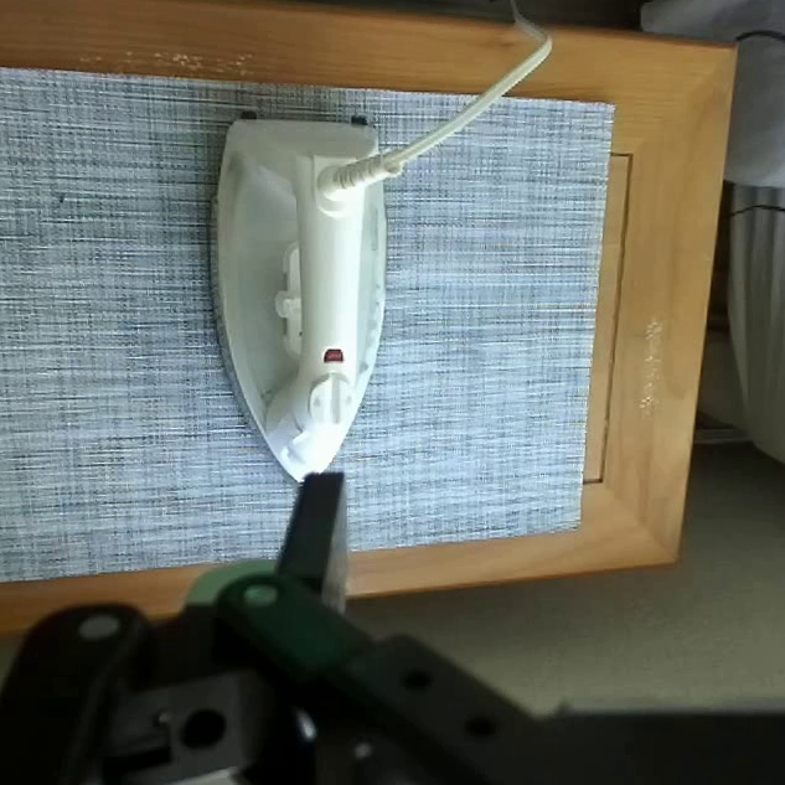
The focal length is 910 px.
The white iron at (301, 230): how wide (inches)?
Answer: 4 in
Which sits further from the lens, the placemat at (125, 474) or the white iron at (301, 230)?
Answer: The placemat
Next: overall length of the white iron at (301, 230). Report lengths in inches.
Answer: 9 in
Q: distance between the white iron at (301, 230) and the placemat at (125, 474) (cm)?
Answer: 23 cm
